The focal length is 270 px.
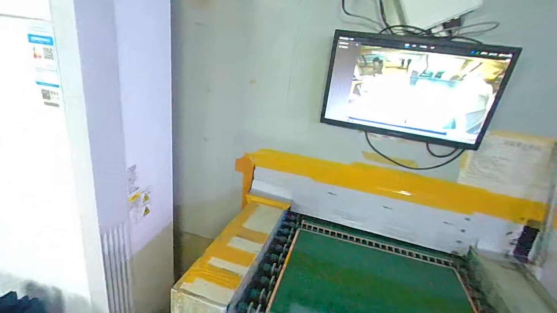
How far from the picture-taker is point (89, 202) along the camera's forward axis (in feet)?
2.393

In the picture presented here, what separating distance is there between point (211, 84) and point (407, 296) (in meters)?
1.158

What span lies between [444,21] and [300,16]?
18.45 inches

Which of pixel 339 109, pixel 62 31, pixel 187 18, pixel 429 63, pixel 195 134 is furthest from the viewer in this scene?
pixel 195 134

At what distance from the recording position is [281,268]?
0.870 meters

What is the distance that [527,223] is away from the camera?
129.6 cm

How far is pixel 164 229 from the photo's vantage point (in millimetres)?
1099

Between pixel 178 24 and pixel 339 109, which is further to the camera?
pixel 178 24

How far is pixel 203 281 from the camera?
68.2 cm

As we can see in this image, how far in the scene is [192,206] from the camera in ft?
4.559

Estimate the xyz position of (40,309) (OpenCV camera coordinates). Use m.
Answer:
(-0.719, 0.463, 0.818)

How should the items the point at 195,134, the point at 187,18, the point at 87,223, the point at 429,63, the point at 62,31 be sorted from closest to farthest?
the point at 62,31 → the point at 87,223 → the point at 429,63 → the point at 187,18 → the point at 195,134

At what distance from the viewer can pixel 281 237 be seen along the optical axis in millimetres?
1031

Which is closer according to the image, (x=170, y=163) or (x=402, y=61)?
(x=402, y=61)

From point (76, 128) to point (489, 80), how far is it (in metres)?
1.175

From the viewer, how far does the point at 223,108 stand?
1.251m

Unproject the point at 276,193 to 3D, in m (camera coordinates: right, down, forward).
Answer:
(-0.009, 0.165, 1.195)

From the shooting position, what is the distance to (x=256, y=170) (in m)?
1.201

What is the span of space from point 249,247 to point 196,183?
2.142 feet

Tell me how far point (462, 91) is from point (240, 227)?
0.855 meters

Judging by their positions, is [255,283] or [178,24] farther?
[178,24]

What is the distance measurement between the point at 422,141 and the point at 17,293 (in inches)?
54.88

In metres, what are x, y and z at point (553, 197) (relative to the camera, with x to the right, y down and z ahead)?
(1.040, 0.154, 1.024)
